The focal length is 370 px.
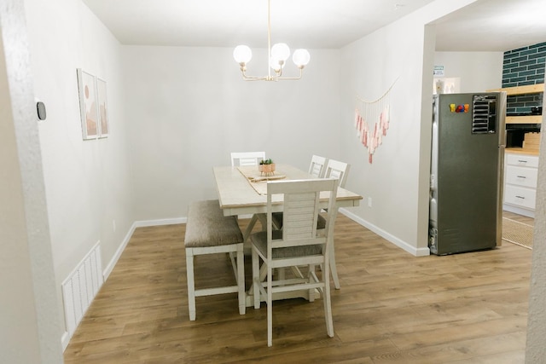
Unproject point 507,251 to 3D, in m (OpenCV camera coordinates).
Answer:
(2.36, 0.70, 3.71)

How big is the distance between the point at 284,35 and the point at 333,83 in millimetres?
1248

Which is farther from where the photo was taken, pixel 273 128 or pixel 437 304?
pixel 273 128

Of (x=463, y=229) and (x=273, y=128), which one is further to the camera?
(x=273, y=128)

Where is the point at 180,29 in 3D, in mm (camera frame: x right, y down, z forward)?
(-976, -1610, 3881)

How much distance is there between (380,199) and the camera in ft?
14.2

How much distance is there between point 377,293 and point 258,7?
2.59 meters

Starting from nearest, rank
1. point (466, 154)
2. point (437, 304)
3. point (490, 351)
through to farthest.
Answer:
point (490, 351), point (437, 304), point (466, 154)

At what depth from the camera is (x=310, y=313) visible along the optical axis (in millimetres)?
2580

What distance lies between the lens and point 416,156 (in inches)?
141

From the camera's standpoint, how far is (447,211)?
11.8 feet

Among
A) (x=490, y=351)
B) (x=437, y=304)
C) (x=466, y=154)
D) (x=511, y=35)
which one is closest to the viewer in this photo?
(x=490, y=351)

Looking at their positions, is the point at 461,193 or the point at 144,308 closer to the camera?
the point at 144,308

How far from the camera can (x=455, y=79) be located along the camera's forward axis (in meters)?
3.92

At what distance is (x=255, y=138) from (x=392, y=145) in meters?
1.90

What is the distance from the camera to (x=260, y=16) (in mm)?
3477

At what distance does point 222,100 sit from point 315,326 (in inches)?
132

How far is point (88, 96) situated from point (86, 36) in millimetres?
548

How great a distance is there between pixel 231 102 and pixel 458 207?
3.02 meters

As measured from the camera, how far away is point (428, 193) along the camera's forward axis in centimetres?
361

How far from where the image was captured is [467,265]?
3381 mm

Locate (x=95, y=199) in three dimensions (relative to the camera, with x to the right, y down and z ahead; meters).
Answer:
(-1.47, 0.15, 3.06)

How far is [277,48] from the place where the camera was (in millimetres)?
2867
